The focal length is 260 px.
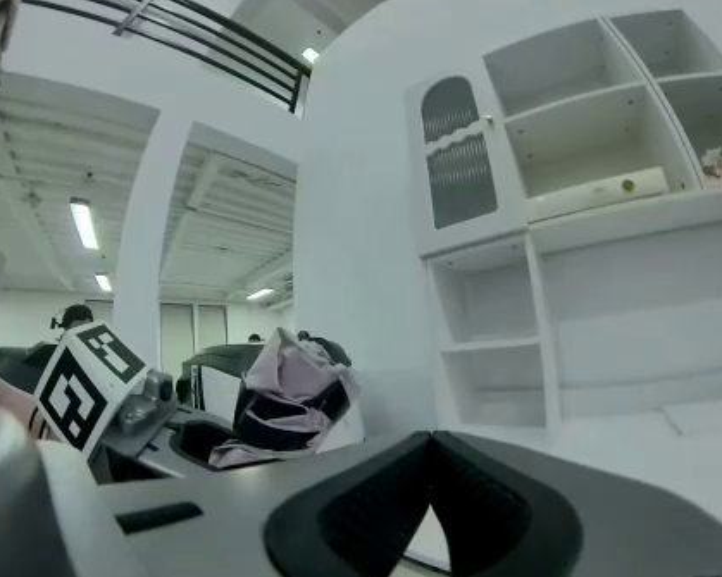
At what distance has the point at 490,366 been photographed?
73.4 centimetres

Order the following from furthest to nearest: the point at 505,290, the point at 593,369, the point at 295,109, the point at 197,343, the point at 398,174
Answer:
the point at 197,343 > the point at 295,109 > the point at 398,174 > the point at 505,290 > the point at 593,369

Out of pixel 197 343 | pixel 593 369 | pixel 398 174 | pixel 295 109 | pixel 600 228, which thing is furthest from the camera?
pixel 197 343

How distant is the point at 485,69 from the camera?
597 millimetres

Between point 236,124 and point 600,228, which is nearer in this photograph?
point 600,228

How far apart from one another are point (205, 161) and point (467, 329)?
95.15 inches

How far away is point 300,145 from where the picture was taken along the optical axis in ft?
6.289

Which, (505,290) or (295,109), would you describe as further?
(295,109)

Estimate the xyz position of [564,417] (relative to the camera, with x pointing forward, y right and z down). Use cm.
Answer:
(54.4, 56.8, 37.6)

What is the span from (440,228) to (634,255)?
560 millimetres

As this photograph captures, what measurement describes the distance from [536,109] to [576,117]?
0.116 meters

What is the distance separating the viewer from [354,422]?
89.2 centimetres

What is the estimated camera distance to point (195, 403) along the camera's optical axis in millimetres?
806

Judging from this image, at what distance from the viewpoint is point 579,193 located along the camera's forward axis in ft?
1.348

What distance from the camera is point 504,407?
671mm

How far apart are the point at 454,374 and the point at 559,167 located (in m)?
0.720

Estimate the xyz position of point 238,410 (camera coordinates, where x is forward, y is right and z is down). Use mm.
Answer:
(183, -95, 88)

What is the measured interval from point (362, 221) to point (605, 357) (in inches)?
43.75

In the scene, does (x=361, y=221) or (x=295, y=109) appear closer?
(x=361, y=221)

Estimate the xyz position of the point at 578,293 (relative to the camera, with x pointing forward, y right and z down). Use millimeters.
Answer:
(571, 605, 5)

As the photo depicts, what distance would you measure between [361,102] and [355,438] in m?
1.707

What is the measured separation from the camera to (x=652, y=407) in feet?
1.212

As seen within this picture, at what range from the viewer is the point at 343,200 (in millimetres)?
1373
